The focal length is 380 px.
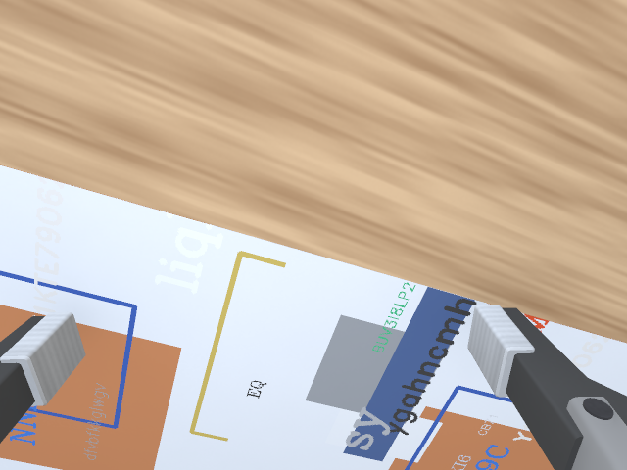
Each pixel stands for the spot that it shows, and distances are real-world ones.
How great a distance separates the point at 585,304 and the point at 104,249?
0.450ft

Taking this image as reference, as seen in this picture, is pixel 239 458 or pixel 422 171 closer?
pixel 422 171

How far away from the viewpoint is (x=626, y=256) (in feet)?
0.34

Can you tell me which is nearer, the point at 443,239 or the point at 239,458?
the point at 443,239

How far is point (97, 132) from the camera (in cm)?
9.1

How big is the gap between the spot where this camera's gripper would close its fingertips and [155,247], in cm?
4.0

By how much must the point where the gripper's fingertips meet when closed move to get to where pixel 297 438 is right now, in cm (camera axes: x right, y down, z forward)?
(0.5, 4.4, 2.7)

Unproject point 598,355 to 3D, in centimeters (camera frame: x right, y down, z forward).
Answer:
(8.9, 3.8, 11.9)

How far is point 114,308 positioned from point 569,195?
5.05 inches

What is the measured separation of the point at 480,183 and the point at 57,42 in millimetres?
103

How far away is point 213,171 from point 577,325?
11.4 cm

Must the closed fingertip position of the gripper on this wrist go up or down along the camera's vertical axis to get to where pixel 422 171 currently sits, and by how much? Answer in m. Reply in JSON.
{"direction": "up", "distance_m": 0.042}

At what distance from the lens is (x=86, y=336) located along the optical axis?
0.11 m

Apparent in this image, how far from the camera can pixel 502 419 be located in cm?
13.0

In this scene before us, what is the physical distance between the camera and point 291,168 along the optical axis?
0.10 metres

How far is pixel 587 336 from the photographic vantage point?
0.380 feet

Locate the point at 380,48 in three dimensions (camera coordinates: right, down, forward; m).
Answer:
(0.015, -0.041, 0.084)

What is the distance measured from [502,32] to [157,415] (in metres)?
0.15

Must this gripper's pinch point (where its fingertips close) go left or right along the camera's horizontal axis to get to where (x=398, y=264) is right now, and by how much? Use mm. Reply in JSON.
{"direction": "right", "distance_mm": 34}

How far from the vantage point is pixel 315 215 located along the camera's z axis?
100 mm

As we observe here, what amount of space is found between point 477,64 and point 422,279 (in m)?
0.06

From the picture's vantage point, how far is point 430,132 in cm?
9.1

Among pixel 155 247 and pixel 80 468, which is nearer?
pixel 155 247

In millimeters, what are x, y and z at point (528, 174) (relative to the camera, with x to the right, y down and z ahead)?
(54, -15, 96)

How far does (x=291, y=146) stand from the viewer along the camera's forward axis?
92mm
